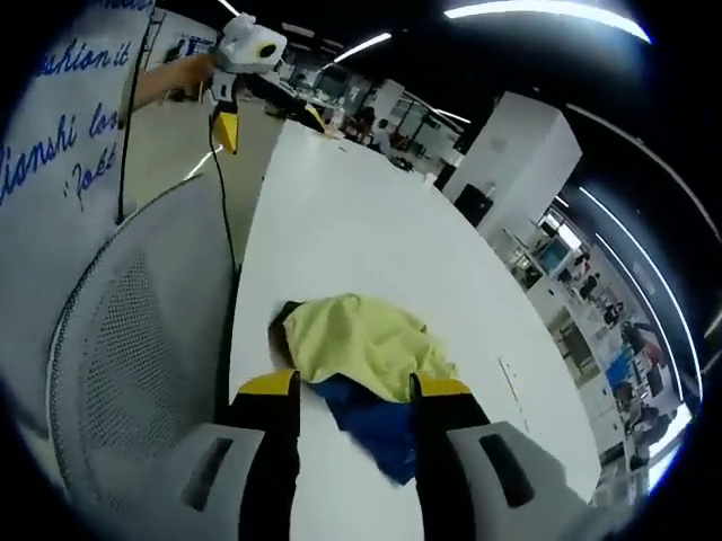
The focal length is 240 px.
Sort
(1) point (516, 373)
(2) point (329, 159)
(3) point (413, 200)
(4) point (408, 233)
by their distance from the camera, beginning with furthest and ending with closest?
1. (3) point (413, 200)
2. (2) point (329, 159)
3. (4) point (408, 233)
4. (1) point (516, 373)

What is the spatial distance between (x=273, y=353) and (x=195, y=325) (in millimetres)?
111

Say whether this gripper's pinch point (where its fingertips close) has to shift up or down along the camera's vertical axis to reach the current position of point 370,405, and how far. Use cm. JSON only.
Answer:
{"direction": "down", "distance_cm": 10.7}

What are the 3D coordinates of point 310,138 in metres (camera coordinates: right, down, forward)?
(-0.249, -0.755, 1.185)

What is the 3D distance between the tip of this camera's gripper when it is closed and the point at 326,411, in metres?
0.181

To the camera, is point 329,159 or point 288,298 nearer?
point 288,298

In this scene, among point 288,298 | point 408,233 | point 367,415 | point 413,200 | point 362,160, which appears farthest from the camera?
point 362,160

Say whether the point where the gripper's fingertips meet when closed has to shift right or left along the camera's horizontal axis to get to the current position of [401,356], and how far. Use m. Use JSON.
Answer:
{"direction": "right", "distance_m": 0.049}

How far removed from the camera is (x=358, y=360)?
255 mm

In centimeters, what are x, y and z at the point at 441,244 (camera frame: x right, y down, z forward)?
(31.9, -10.1, 83.7)

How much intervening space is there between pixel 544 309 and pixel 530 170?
5.432 ft

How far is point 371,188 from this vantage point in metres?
0.925

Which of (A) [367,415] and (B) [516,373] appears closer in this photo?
(A) [367,415]

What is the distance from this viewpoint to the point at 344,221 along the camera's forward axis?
2.035 feet

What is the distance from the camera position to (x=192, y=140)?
8.055ft

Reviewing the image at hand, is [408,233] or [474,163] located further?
[474,163]

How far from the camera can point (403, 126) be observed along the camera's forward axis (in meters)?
6.441

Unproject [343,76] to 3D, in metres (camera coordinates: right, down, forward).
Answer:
(-0.338, -5.807, 5.329)

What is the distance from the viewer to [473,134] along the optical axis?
9.387ft

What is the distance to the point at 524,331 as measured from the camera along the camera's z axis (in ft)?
2.200

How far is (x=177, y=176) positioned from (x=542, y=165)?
13.736ft

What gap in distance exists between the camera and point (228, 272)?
34.6 cm

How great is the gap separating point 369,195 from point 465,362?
0.656 metres

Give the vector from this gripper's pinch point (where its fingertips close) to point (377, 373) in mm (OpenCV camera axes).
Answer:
(16, 70, 145)

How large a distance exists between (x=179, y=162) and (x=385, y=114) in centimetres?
645.3

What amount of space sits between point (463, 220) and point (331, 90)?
6773 millimetres

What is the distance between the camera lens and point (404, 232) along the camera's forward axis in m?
0.749
